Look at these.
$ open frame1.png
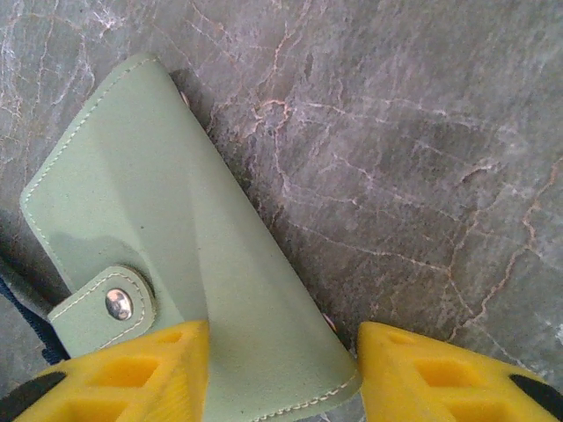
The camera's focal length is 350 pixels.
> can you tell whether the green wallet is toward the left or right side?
left
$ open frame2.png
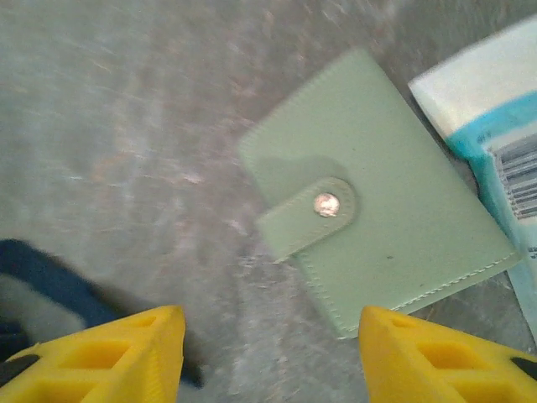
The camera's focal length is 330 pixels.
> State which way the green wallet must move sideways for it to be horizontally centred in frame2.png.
left
